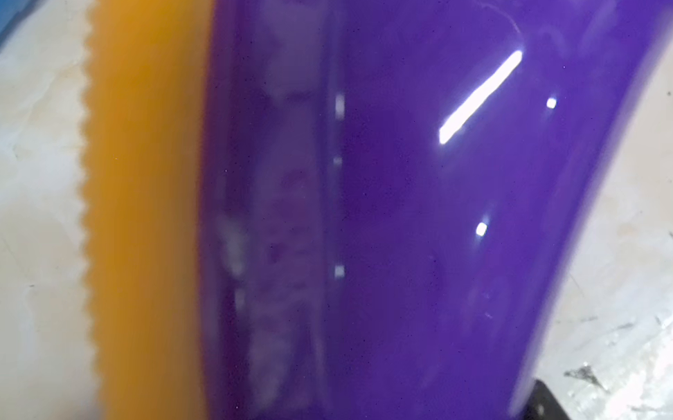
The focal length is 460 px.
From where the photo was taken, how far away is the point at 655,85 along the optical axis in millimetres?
109

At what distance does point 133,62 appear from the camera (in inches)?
5.44

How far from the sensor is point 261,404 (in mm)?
114

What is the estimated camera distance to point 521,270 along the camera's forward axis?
109 mm

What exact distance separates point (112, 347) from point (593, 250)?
0.388 feet

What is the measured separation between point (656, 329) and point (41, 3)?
0.616ft

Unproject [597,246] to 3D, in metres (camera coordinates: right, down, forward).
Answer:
(0.063, 0.008, 0.106)

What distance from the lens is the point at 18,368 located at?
0.418ft

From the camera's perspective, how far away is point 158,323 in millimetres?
123

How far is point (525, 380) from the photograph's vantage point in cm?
10.5

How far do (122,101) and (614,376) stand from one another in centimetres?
14.2

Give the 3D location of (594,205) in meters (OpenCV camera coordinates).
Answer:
(0.064, -0.001, 0.108)

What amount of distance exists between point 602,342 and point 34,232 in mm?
144

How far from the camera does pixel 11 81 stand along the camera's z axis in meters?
0.143

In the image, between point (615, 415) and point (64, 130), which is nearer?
point (615, 415)

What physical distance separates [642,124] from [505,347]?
63 mm

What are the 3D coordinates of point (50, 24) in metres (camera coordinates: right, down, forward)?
(-0.084, -0.052, 0.145)

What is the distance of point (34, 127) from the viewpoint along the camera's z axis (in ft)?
0.457

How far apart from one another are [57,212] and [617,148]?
0.479ft
